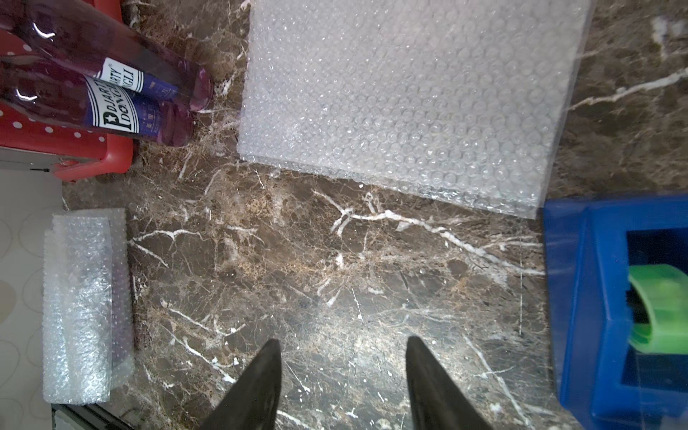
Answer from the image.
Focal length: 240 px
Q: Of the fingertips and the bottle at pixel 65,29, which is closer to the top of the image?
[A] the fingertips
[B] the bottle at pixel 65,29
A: [B]
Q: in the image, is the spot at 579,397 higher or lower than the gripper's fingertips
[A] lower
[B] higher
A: [A]
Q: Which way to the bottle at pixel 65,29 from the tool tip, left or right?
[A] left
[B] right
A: [A]
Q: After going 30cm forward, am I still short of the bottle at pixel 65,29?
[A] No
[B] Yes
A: [A]
